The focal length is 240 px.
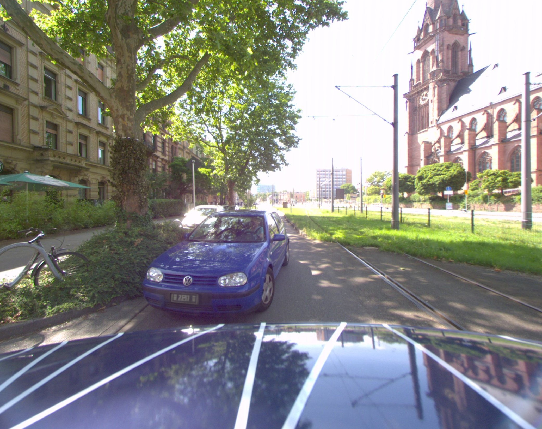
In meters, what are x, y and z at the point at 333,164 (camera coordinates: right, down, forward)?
(8.03, -6.59, 30.97)

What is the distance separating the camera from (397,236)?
9947 millimetres

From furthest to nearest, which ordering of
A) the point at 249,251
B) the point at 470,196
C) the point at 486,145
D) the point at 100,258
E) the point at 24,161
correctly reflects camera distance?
the point at 486,145 > the point at 470,196 > the point at 24,161 > the point at 100,258 > the point at 249,251

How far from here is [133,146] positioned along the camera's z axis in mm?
5845

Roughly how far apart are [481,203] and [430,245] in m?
36.0

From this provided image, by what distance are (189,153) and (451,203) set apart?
1774 inches

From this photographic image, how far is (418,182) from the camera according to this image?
43.4 m

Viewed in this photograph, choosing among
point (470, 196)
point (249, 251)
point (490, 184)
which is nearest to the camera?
point (249, 251)

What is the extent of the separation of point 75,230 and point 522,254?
1754cm

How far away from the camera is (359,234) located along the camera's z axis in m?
11.5

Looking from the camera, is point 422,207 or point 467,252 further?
point 422,207

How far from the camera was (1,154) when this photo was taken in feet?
43.3

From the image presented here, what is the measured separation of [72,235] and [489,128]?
223 feet

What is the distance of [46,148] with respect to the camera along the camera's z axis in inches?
595

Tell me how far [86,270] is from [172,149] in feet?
129

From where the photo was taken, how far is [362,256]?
732cm

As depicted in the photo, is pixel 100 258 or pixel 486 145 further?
pixel 486 145

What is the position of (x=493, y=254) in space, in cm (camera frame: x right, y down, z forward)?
(643, 113, 717)

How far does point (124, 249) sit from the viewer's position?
482cm

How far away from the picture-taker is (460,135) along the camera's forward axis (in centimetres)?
5352

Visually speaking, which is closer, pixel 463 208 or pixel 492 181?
pixel 492 181

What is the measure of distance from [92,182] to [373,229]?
23.1 metres

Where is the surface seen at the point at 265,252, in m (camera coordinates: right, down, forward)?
(-0.10, 0.60, 3.82)
